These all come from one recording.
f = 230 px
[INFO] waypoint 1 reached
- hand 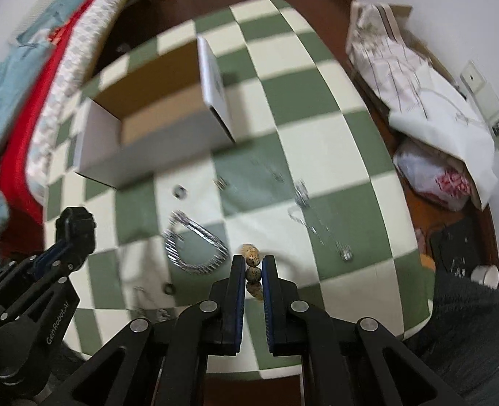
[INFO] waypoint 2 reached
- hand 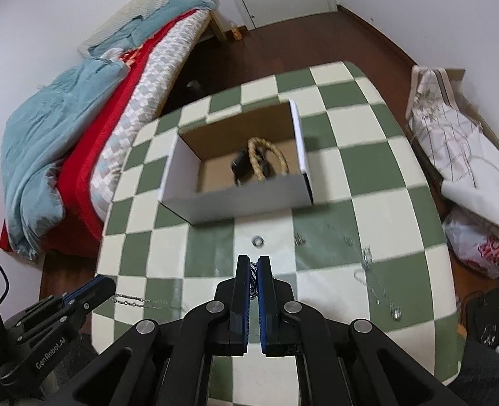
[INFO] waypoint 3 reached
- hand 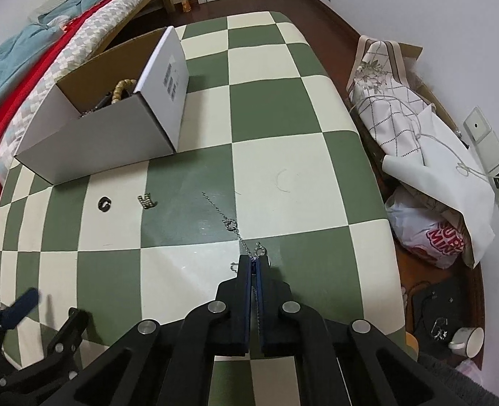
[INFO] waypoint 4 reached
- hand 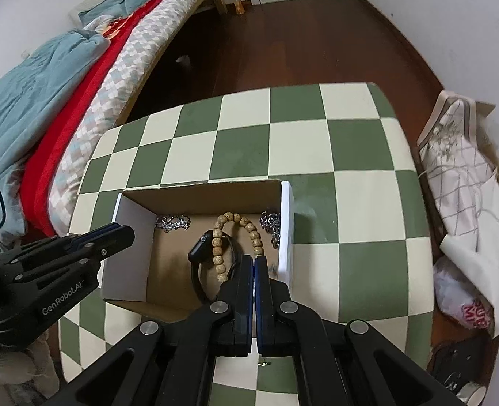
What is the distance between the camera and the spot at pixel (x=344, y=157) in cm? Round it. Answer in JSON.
{"value_cm": 24}
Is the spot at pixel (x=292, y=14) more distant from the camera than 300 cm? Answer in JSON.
{"value": false}
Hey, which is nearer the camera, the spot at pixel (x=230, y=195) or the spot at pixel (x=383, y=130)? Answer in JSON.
{"value": "spot at pixel (x=230, y=195)"}
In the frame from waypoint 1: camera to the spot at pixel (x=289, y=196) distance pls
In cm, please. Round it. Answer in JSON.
{"value_cm": 22}
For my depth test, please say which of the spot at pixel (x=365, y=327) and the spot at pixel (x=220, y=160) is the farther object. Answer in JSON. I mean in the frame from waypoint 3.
{"value": "spot at pixel (x=220, y=160)"}
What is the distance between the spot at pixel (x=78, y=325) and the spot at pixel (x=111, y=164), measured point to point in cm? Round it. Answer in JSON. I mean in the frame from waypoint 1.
{"value_cm": 28}
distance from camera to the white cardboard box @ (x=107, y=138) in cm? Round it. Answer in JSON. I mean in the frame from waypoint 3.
{"value_cm": 15}
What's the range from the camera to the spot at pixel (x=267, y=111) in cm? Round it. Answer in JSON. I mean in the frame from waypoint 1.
{"value_cm": 24}
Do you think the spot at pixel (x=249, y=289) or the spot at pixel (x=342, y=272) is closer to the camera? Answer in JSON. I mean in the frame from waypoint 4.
{"value": "spot at pixel (x=249, y=289)"}
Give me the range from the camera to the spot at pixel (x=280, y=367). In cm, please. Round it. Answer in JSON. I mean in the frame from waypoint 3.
{"value_cm": 11}
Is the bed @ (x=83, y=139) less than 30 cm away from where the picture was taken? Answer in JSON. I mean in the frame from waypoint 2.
{"value": false}
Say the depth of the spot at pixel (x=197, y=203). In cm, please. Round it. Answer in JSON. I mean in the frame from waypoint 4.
{"value_cm": 23}
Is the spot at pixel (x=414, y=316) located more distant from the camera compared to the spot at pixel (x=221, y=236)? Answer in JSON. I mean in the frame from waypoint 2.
{"value": false}
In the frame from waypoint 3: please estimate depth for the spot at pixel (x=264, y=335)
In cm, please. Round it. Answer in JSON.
{"value_cm": 7}
